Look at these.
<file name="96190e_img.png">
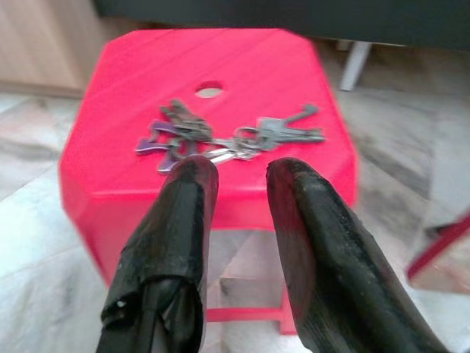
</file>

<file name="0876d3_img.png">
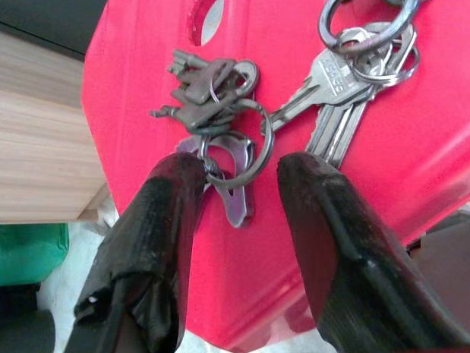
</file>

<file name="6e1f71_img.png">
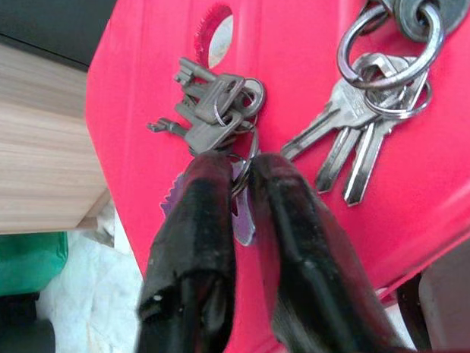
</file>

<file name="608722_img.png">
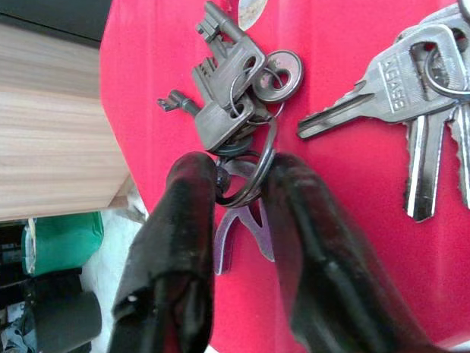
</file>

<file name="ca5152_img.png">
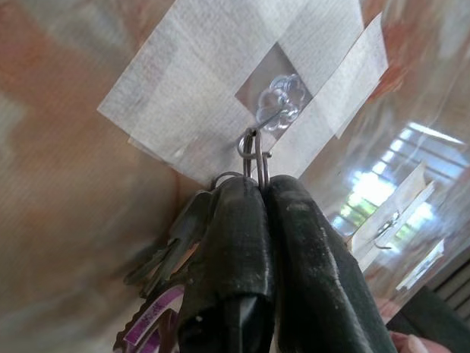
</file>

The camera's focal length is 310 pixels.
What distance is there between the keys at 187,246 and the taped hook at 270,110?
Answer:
6cm
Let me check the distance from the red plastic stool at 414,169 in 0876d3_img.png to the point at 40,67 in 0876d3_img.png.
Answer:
79cm
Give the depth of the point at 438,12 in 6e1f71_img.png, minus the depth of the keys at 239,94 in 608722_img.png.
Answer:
-3cm
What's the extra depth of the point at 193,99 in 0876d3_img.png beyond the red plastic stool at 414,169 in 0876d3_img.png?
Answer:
4cm
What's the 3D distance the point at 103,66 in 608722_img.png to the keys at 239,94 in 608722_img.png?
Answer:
18cm
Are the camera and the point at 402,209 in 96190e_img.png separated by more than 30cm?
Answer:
Yes
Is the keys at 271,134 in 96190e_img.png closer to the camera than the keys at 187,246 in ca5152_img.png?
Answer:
No
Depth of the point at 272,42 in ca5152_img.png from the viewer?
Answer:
10cm
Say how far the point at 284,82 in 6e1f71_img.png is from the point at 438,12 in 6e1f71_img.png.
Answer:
5cm
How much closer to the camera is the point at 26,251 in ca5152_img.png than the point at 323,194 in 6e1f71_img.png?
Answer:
2cm
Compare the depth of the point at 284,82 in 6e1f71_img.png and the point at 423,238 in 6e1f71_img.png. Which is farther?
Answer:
The point at 284,82 in 6e1f71_img.png
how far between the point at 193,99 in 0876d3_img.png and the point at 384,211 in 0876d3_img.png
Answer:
9cm
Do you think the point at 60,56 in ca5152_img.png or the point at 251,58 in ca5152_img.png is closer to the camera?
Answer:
The point at 60,56 in ca5152_img.png
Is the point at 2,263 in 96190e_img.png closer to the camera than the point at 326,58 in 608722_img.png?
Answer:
No
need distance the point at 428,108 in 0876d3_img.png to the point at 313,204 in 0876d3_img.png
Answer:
4cm
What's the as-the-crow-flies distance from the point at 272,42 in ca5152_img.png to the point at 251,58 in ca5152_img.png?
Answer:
1cm
